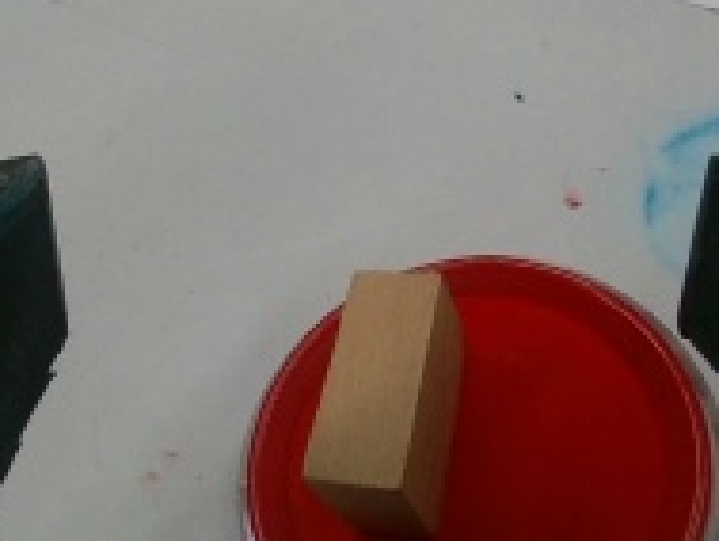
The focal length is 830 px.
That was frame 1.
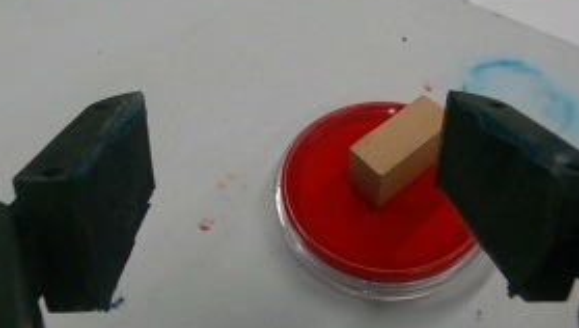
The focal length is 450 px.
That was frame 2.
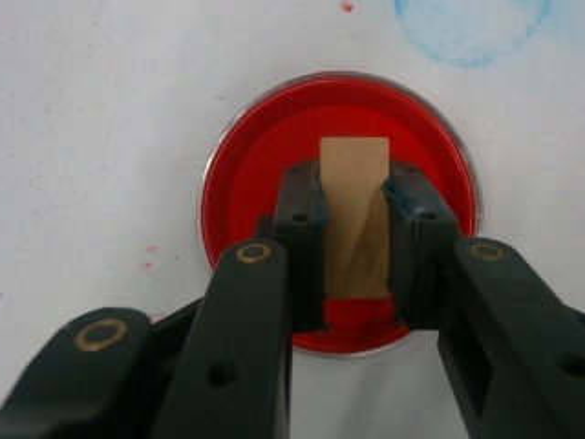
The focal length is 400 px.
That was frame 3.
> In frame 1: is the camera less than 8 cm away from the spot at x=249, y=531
No.
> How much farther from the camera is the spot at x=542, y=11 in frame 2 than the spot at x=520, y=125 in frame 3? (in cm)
12.0 cm.
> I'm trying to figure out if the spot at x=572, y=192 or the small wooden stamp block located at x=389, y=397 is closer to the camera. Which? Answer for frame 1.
The small wooden stamp block located at x=389, y=397.
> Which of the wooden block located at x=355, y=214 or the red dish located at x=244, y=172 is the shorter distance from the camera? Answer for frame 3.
The wooden block.
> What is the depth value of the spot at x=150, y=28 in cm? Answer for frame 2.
Around 25.7 cm.
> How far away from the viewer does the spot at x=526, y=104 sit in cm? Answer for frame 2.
Around 19.9 cm.
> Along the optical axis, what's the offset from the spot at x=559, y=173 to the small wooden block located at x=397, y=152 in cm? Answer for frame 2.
Around 7.1 cm.
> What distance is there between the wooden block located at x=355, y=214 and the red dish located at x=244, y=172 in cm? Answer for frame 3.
Around 3.8 cm.
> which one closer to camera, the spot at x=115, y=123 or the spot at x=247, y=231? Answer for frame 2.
The spot at x=115, y=123.
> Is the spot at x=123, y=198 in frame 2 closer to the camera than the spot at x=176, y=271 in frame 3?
Yes.
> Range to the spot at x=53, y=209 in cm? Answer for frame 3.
Around 14.2 cm.
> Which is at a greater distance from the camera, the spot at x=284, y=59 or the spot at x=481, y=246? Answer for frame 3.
The spot at x=284, y=59.
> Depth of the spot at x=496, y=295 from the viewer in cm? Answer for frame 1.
Around 15.5 cm.
